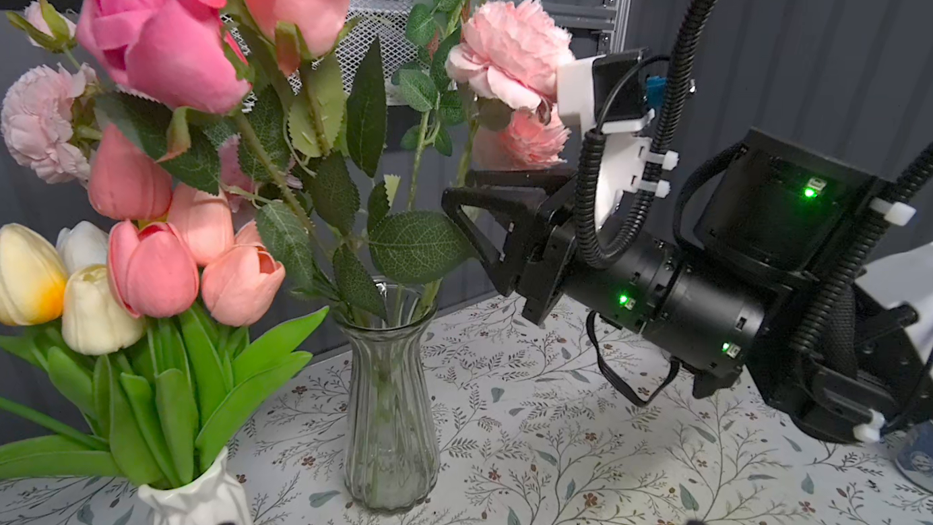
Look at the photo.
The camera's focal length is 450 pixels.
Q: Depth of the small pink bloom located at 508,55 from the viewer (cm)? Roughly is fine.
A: 25 cm
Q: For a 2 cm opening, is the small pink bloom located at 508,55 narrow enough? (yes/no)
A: no
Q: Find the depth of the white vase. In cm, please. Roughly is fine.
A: 29 cm
